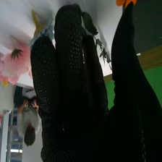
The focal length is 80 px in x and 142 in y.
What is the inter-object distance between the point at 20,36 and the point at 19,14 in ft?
0.100

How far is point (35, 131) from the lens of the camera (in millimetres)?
1835

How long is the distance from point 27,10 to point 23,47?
2.13 inches

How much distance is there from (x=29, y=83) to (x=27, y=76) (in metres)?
0.039

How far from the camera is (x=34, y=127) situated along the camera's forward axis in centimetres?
182.7

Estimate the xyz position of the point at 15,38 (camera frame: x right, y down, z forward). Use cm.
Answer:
(-10.4, -3.7, 12.7)

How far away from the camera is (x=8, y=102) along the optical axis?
165.9cm

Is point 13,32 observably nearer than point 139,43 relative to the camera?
Yes

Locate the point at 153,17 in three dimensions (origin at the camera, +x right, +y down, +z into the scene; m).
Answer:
(0.111, -0.055, 0.126)

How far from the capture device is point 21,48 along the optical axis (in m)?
0.136

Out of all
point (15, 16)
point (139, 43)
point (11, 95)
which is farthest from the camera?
point (11, 95)

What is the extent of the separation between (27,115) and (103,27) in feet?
6.970

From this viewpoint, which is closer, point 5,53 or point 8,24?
point 8,24

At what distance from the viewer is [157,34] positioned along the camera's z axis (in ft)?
0.514

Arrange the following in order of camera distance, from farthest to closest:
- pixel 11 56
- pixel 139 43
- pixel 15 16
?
pixel 139 43
pixel 11 56
pixel 15 16

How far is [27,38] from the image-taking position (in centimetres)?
12.8

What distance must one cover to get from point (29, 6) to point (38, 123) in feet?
7.083

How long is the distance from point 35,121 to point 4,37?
2.052m

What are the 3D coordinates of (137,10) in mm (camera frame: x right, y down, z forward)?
(79, -55, 114)

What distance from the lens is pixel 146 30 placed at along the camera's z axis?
145 mm

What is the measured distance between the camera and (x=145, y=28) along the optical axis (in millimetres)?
142

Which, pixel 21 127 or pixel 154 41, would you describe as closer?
pixel 154 41

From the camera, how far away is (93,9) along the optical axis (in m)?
0.106
